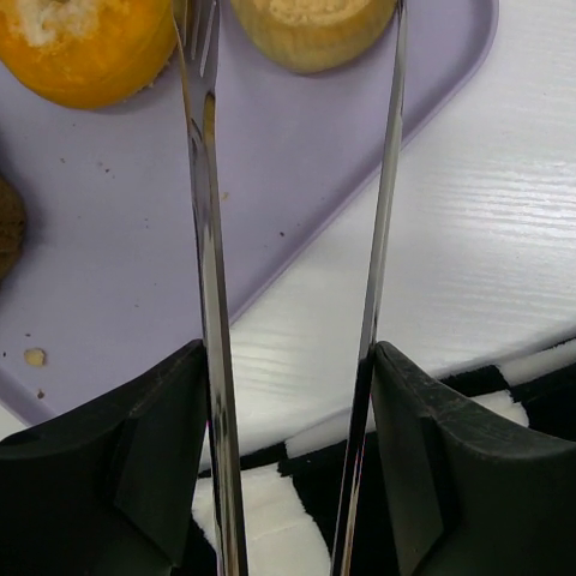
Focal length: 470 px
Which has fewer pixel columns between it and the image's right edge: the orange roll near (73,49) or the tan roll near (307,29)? The tan roll
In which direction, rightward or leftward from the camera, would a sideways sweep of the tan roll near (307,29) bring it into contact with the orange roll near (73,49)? Leftward
